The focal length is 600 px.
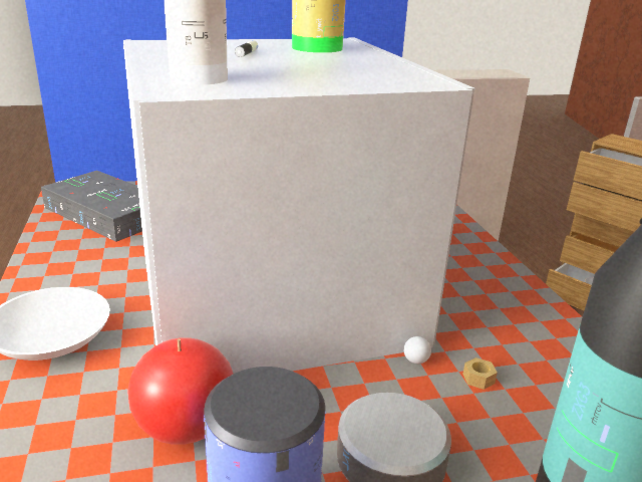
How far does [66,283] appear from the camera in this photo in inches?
26.81

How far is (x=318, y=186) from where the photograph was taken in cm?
48.4

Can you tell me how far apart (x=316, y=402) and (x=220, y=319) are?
6.75 inches

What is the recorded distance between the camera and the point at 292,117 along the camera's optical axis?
451 millimetres

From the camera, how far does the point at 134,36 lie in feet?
3.331

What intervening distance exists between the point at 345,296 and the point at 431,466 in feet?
0.556

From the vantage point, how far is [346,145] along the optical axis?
47.5 centimetres

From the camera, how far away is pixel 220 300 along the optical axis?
503 millimetres

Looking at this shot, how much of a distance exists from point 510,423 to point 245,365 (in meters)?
0.235

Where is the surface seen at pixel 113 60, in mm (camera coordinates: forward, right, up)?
(1024, -358, 311)

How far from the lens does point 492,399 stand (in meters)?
0.539

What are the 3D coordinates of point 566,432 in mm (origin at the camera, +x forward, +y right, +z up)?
(387, 157, -123)

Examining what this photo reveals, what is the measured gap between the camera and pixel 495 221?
260.5 cm

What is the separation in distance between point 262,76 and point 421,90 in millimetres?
134

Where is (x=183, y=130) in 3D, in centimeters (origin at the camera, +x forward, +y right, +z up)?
(43.0, -10.0, 8.0)

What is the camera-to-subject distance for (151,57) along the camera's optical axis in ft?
1.846

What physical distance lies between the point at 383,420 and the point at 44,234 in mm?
551
